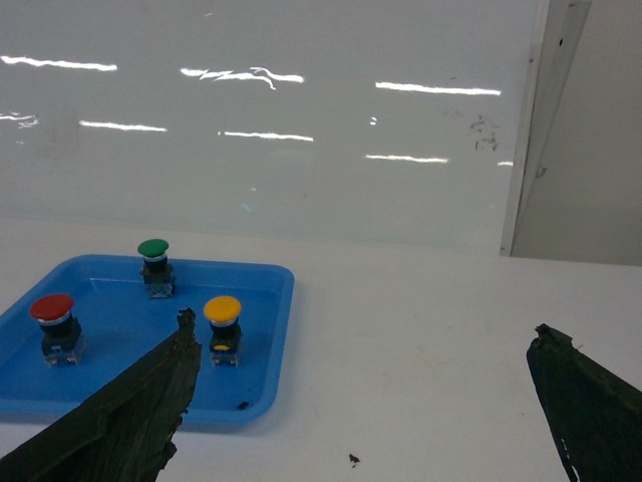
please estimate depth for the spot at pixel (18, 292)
approximately 54 centimetres
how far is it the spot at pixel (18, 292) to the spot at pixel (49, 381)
approximately 19 centimetres
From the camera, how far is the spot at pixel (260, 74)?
approximately 67 centimetres
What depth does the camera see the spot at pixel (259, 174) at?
approximately 71 centimetres
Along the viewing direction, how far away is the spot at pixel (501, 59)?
approximately 65 centimetres
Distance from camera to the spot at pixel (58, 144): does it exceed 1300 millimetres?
no
